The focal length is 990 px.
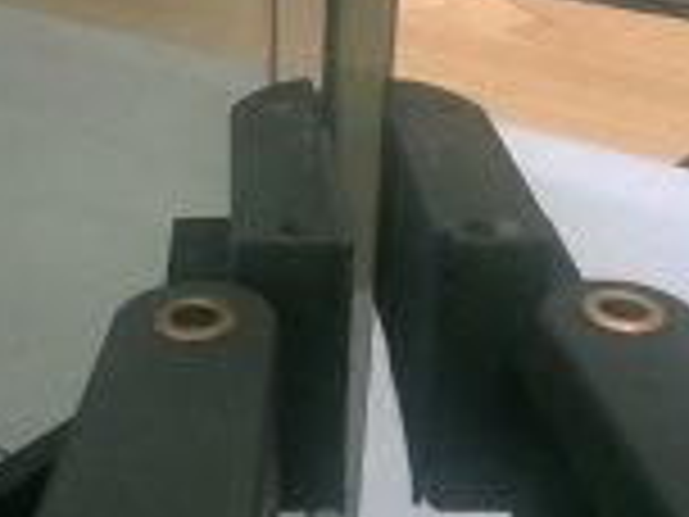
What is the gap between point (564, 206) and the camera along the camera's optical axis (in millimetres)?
268

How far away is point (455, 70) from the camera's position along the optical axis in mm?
350

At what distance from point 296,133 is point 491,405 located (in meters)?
0.031

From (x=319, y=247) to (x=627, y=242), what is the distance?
0.636 ft

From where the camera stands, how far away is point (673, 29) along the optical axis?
35.3 centimetres

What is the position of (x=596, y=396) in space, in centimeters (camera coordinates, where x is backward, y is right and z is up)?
(-6.7, 1.6, -0.9)

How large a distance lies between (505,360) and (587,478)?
17mm

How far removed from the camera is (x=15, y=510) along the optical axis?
0.065 meters

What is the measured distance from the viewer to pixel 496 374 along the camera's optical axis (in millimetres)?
83

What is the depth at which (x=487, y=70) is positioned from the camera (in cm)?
34.8

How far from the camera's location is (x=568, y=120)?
1.069 ft

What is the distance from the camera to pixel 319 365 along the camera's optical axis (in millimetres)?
81

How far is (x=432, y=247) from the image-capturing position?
82 millimetres

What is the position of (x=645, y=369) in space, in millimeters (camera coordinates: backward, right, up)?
(-69, 20, -7)

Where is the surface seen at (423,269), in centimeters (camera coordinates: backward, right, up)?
(-8.5, 0.7, -0.1)
